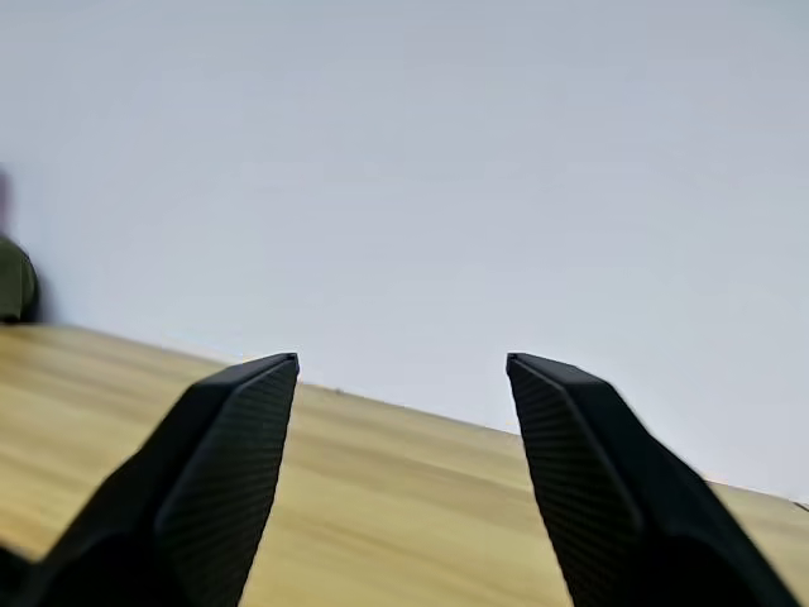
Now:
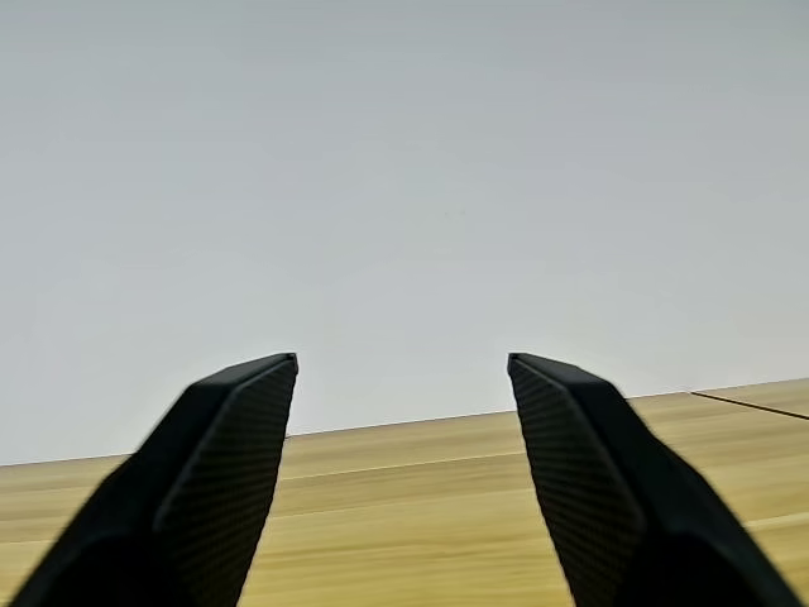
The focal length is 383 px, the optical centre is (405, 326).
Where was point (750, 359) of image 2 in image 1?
out of view
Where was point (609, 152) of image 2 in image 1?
out of view
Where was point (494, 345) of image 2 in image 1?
hidden
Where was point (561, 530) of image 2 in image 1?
on the gripper
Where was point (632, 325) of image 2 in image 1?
[770, 420]
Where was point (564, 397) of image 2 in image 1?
on the gripper
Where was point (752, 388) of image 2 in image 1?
out of view
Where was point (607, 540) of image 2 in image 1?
on the gripper
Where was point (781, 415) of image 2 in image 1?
out of view
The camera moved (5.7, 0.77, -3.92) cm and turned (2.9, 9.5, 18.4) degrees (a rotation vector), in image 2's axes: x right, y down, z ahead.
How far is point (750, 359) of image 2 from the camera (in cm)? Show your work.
Same point in image 1: out of view, so can't triangulate
Depth by eye ≈ 65.9 cm
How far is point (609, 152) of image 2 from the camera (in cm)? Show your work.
Same point in image 1: out of view, so can't triangulate
Depth by eye ≈ 61.6 cm
